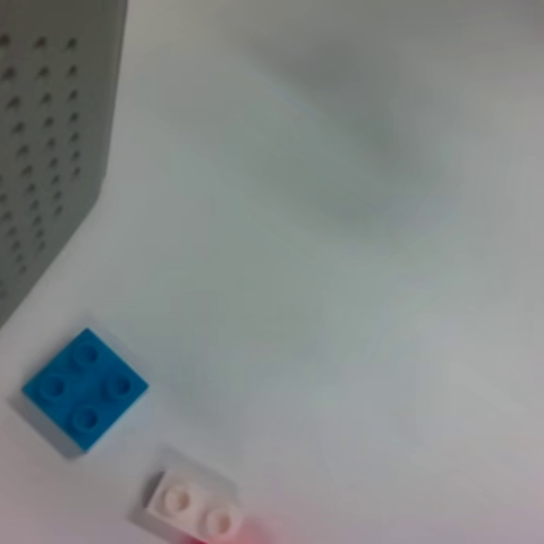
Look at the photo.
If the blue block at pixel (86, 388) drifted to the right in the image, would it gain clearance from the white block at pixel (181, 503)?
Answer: No
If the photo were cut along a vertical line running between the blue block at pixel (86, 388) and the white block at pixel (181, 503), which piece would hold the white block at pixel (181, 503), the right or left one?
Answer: Right
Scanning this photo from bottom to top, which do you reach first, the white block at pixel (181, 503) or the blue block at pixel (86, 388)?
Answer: The white block
